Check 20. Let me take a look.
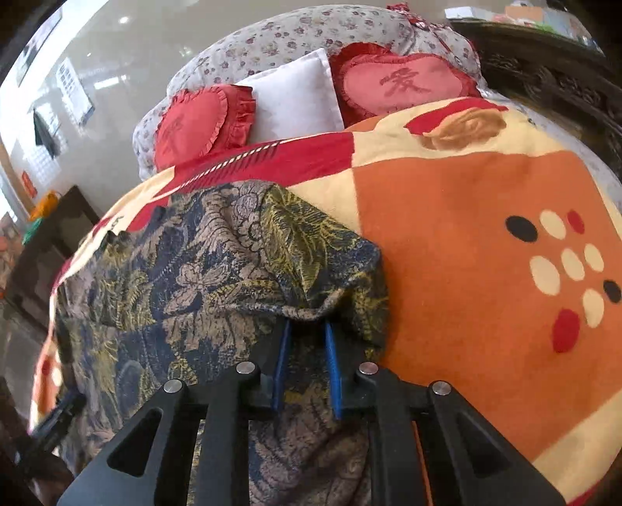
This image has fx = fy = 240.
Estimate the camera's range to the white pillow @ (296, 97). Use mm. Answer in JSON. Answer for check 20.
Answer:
{"estimate_mm": 499}
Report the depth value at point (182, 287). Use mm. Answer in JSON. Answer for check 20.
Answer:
{"estimate_mm": 138}
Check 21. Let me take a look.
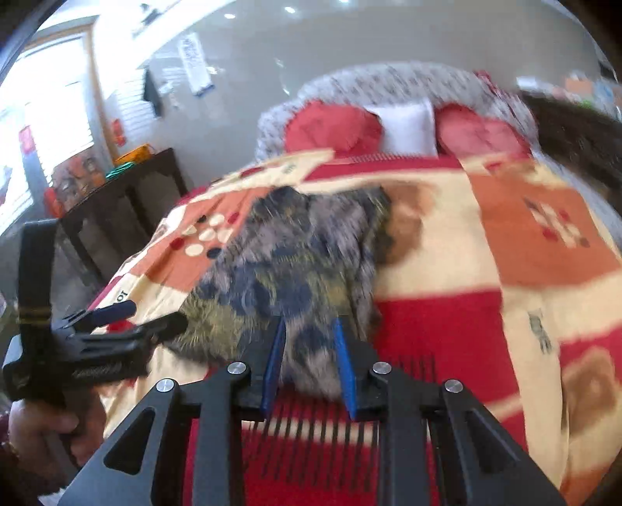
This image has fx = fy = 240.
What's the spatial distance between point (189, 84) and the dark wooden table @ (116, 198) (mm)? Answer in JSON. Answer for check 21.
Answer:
{"estimate_mm": 962}
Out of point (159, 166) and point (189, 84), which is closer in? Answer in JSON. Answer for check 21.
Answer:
{"estimate": "point (189, 84)"}
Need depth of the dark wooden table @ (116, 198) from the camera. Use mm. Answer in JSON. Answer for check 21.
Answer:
{"estimate_mm": 1206}
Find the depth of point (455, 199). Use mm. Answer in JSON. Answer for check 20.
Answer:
{"estimate_mm": 139}
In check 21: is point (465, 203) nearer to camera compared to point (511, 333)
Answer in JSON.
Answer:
{"estimate": false}
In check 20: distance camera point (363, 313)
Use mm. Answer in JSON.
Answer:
{"estimate_mm": 100}
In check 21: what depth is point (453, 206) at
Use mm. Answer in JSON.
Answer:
{"estimate_mm": 281}
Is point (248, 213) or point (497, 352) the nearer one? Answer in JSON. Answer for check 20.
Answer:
{"estimate": "point (497, 352)"}
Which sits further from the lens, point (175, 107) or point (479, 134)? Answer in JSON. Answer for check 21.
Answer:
{"estimate": "point (175, 107)"}
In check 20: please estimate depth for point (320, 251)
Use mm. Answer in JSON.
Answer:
{"estimate_mm": 123}
